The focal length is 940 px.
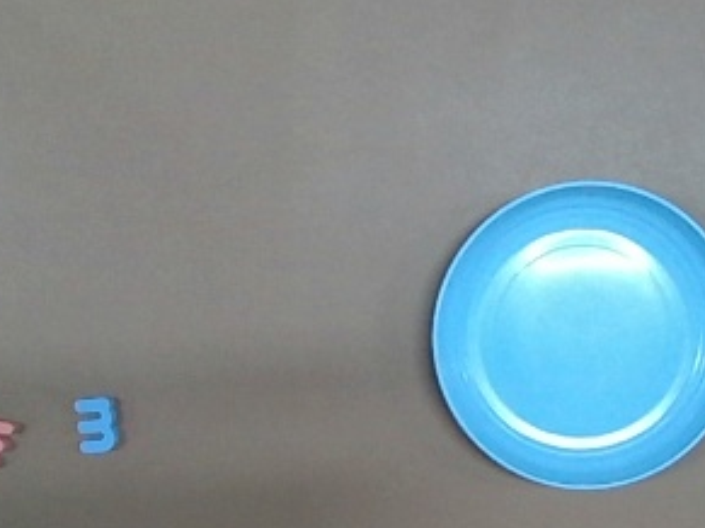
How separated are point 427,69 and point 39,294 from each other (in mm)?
292

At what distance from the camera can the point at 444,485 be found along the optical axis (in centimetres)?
61.4

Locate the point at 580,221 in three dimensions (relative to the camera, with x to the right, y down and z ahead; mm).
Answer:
(146, -27, 596)

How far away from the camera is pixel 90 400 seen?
62.8 centimetres

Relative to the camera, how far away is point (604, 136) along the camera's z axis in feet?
1.970

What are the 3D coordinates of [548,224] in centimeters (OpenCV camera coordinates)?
(12.6, -2.5, 59.7)

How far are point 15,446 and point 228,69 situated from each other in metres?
0.287

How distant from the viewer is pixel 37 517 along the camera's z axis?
0.638 metres

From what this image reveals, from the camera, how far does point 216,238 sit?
0.624 m

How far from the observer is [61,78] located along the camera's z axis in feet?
2.067

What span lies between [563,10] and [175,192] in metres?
0.274

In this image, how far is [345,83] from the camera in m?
0.615

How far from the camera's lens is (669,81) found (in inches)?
23.47

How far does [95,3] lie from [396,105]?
0.201m

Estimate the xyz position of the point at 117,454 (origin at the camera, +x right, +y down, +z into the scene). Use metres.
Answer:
(-0.156, 0.128, 0.632)

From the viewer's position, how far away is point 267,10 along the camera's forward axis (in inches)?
24.32

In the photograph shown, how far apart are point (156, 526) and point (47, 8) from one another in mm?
344

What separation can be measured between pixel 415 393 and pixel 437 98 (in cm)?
19.2
